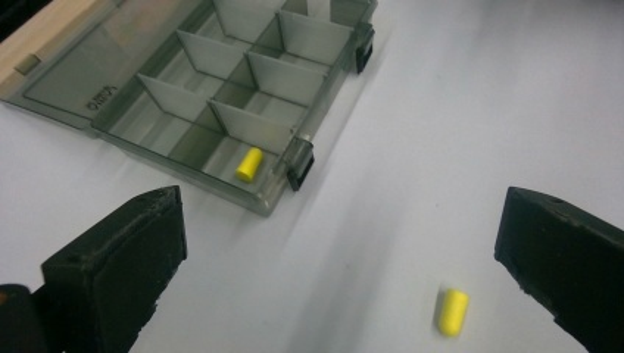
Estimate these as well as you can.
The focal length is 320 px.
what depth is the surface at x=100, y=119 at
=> 0.215 m
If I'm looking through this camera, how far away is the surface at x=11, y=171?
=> 0.244 m
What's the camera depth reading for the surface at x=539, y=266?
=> 0.077 m
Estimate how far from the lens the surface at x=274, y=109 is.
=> 0.256 m
